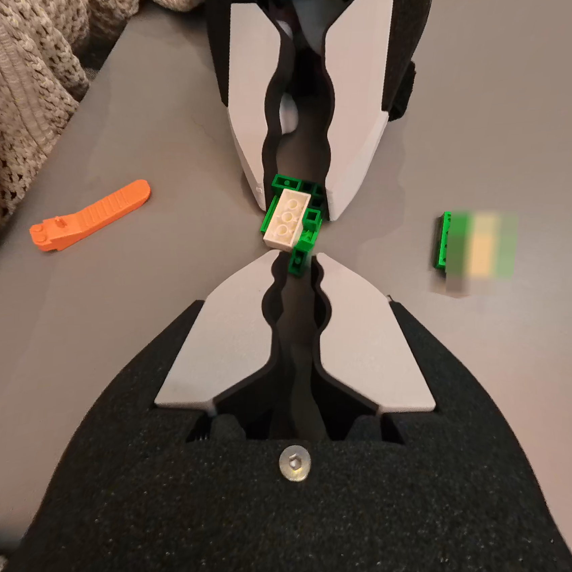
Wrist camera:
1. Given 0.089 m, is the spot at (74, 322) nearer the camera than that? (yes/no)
no
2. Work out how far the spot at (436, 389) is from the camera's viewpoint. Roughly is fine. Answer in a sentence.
By my estimate, the spot at (436, 389) is 0.07 m from the camera.
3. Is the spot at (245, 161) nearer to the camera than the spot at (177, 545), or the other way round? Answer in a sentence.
Comparing the spot at (177, 545) with the spot at (245, 161), the nearer to the camera is the spot at (177, 545).
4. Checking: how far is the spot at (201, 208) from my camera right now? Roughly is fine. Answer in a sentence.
The depth at the spot at (201, 208) is 0.17 m.
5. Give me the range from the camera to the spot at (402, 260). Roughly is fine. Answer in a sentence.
The camera is separated from the spot at (402, 260) by 0.15 m.
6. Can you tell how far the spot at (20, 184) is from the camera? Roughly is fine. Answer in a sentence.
The depth of the spot at (20, 184) is 0.20 m.
